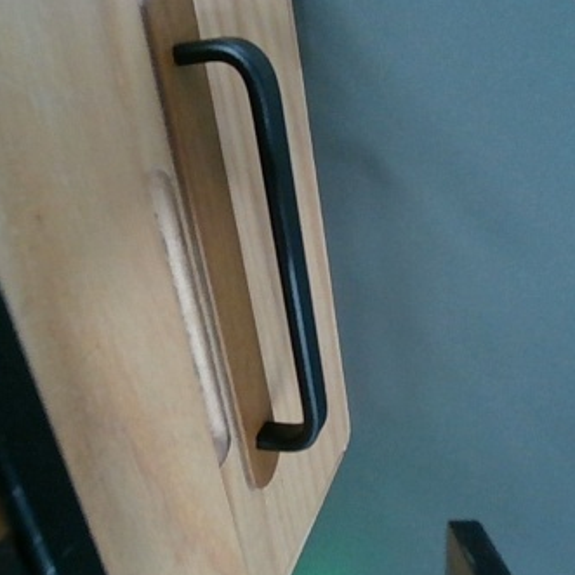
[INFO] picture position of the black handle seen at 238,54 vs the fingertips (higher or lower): Higher.
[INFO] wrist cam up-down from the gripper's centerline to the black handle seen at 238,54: 12.6 cm up.
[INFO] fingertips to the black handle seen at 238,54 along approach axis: 8.2 cm.
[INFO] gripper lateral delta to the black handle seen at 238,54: 0.6 cm to the left.
